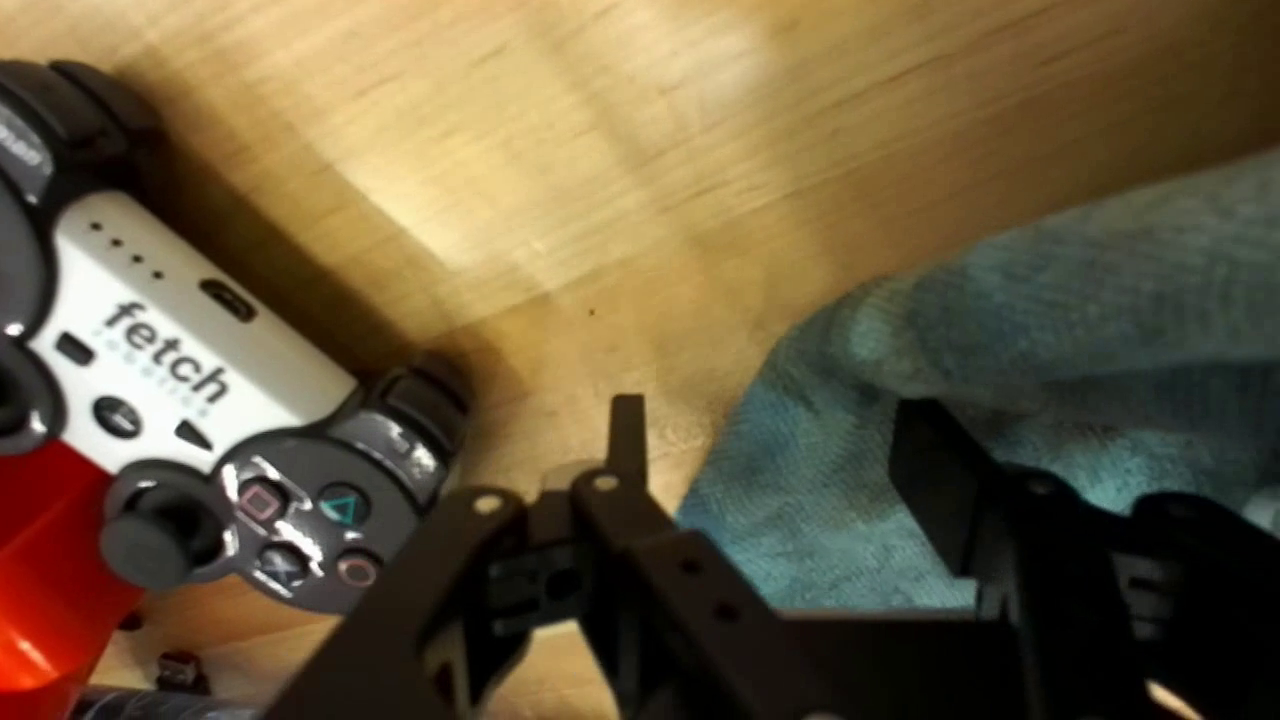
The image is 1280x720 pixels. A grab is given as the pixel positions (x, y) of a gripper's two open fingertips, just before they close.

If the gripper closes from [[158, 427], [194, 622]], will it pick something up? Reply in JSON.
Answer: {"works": true}

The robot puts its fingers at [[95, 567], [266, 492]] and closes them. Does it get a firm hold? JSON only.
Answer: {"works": false, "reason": "blocked"}

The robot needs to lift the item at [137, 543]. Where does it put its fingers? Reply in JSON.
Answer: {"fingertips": [[84, 466], [251, 590]]}

